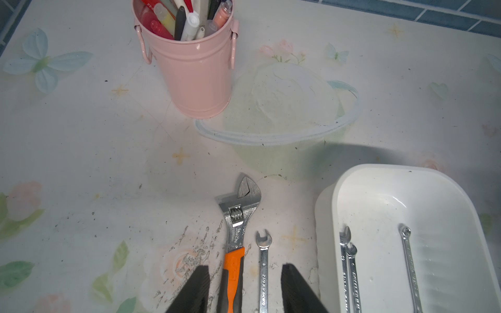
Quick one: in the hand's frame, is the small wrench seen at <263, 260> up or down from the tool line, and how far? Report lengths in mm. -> down by 105
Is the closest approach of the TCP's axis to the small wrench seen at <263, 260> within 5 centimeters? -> no
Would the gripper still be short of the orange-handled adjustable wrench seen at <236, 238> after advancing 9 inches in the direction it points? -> no
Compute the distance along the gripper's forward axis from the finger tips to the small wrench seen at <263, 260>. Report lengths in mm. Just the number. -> 82
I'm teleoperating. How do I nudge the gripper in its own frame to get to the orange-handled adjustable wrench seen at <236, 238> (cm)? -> left by 1.1; down by 8.3; forward by 9.4
